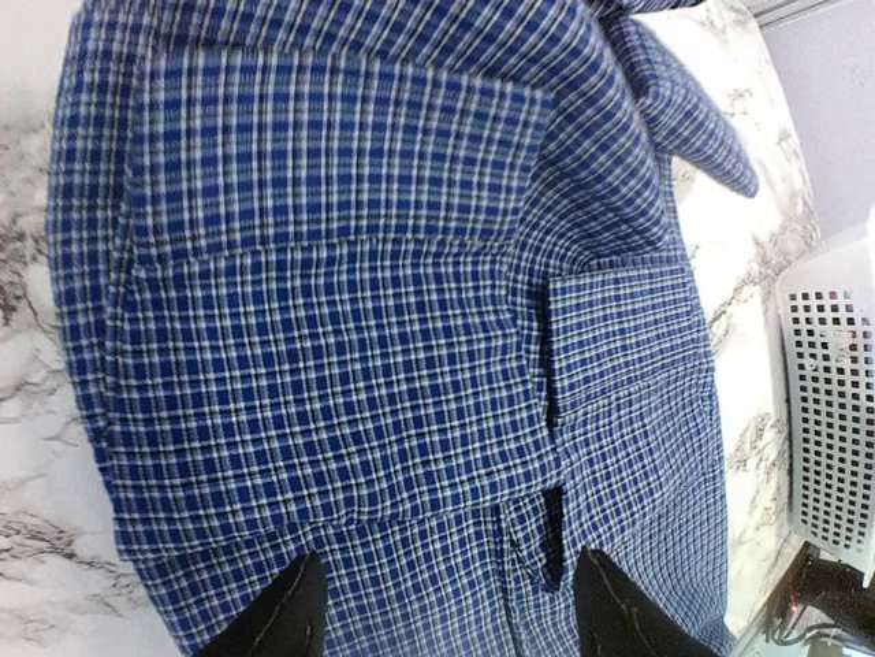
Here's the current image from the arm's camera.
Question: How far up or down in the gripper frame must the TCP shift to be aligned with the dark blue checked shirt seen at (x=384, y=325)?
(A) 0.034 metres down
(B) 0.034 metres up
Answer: (B) 0.034 metres up

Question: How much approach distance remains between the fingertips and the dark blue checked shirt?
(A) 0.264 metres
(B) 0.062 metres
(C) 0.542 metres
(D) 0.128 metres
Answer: (B) 0.062 metres

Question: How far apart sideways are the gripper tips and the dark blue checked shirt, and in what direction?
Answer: 0.019 metres left

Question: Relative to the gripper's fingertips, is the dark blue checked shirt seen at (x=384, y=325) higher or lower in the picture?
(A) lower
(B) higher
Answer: (B) higher

